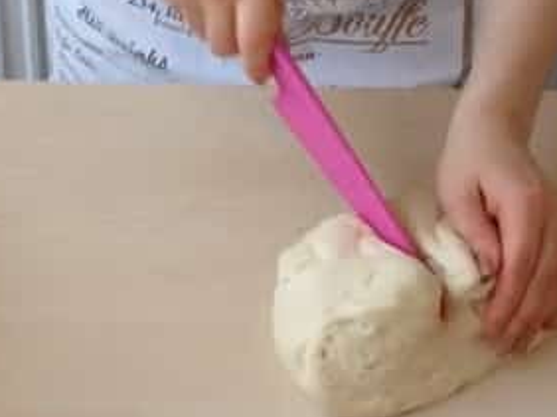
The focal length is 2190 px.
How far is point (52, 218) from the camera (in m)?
1.44
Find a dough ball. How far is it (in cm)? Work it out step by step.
Location: (380, 317)
Endpoints: (273, 321), (475, 311)
Span in pixels = √((475 - 273)² + (321 - 311)²) = 202 px
Physical span ≈ 12.2 cm
Distance = focal length · physical span / span in pixels = 2190 · 12.2 / 202 = 132.3 cm
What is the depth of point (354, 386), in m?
1.30
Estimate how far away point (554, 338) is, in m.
1.38
